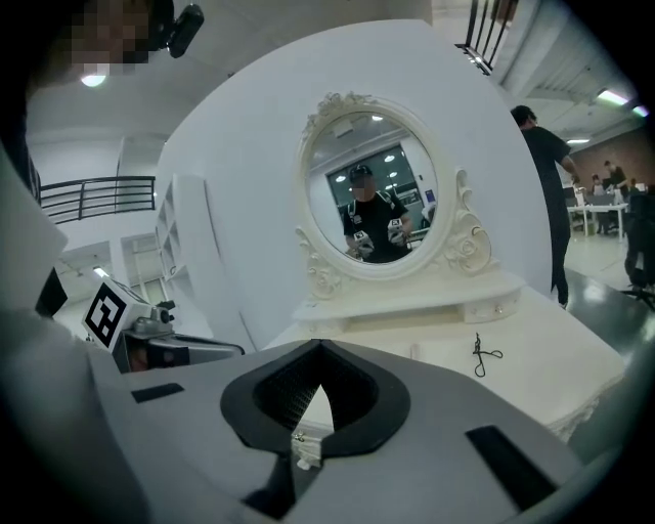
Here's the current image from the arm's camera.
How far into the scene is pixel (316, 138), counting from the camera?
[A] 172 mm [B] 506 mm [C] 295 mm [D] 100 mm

B

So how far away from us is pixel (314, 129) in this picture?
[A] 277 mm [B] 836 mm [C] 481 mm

C

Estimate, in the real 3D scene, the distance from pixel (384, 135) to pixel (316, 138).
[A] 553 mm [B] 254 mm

B

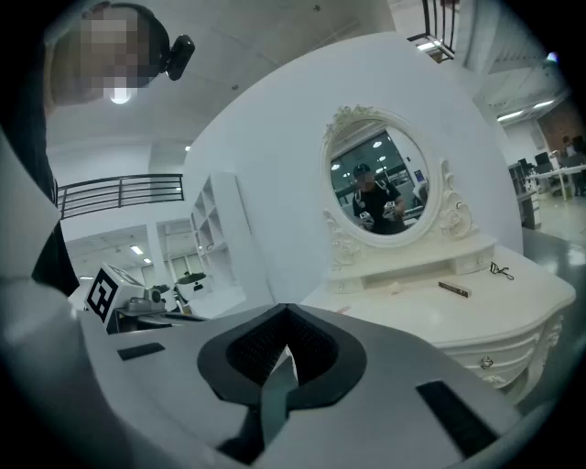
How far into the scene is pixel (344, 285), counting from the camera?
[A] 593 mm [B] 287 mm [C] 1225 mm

A

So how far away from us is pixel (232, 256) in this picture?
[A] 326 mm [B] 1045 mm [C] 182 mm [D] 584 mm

B

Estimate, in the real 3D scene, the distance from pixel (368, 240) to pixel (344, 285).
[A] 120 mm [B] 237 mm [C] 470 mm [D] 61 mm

B

